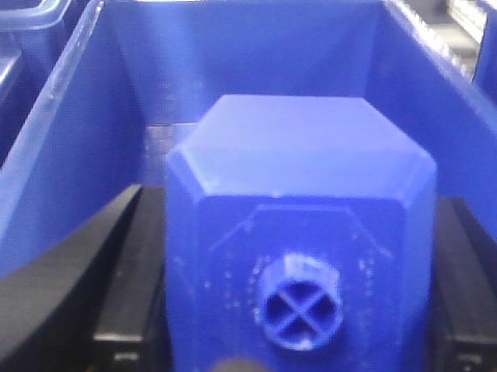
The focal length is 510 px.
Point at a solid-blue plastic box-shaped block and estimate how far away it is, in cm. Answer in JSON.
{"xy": [300, 197], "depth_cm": 7.4}
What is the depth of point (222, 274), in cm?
7.7
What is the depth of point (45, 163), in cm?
34.6
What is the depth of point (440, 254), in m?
0.09
